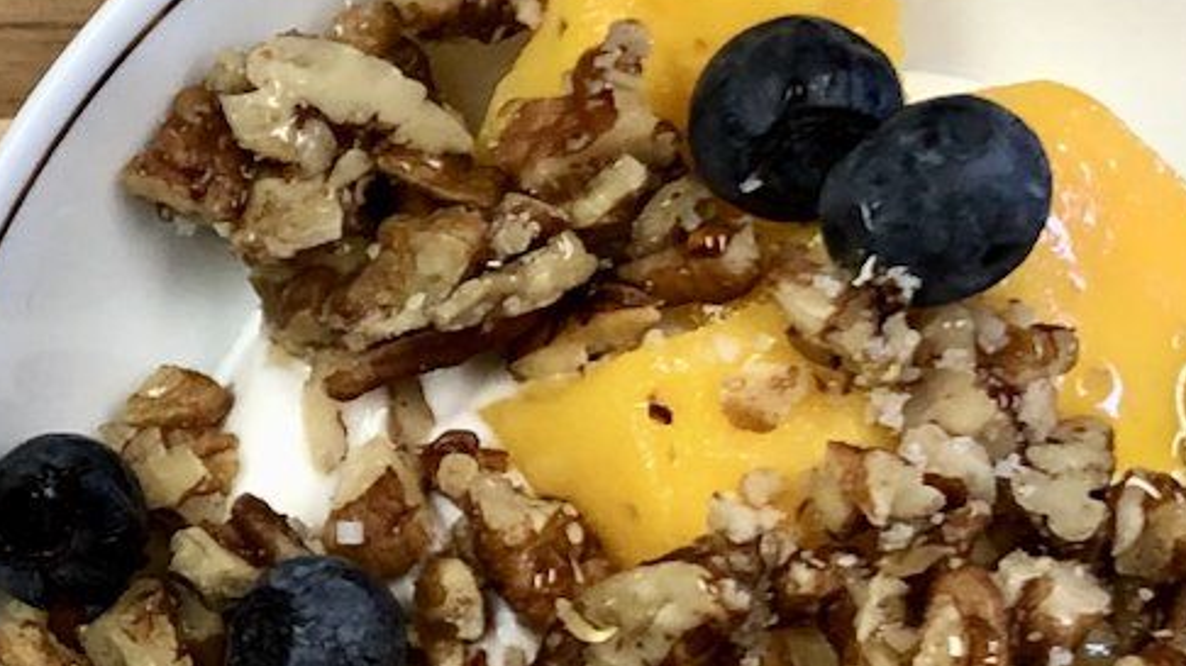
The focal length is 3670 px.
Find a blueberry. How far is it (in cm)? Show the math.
Location: (940, 196)
Endpoints: (828, 232), (1050, 164)
Span in pixels = √((1050 - 828)² + (232 - 164)²) = 232 px
Physical span ≈ 1.7 cm
Depth = focal length × physical span / span in pixels = 3670 × 1.7 / 232 = 26.9 cm
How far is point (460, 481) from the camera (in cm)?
27.8
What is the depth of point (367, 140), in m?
0.282
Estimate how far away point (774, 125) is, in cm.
27.3
